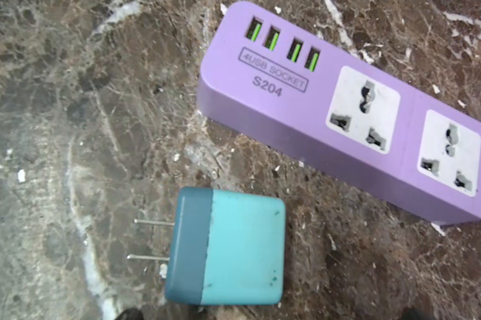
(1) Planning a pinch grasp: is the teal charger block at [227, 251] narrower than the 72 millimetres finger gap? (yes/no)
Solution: yes
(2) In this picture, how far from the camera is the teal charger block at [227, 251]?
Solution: Somewhere near 4.9 inches.
